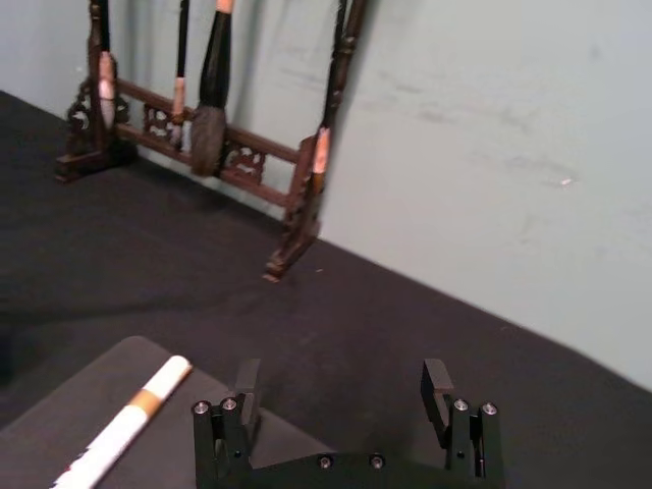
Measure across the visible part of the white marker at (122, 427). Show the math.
Real size ≈ 1.6 cm
Edges: (113, 419), (134, 438)
Size in the image = √((134 − 113)² + (438 − 419)²) = 28 px
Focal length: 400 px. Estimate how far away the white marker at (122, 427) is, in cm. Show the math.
Distance from the camera = focal length × real size / size in the image = 400 × 1.6 / 28 = 22.9 cm
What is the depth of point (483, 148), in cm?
33.8
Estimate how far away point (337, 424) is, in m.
0.263
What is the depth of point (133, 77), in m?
0.460
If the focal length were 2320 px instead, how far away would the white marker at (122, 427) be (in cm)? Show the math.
Distance from the camera = focal length × real size / size in the image = 2320 × 1.6 / 28 = 132.6 cm
